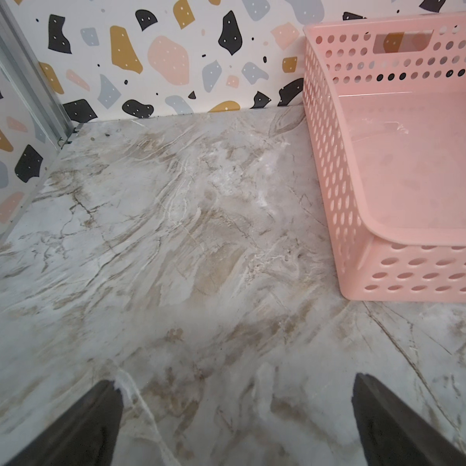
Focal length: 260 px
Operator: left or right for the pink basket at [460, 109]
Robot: Right, as far as I can tell.
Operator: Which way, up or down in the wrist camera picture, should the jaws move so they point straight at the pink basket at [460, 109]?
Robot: The gripper should go up.
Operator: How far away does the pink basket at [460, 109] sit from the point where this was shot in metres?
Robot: It's about 0.328 meters away.
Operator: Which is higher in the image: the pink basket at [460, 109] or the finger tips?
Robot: In the image, the pink basket at [460, 109] appears higher than the finger tips.
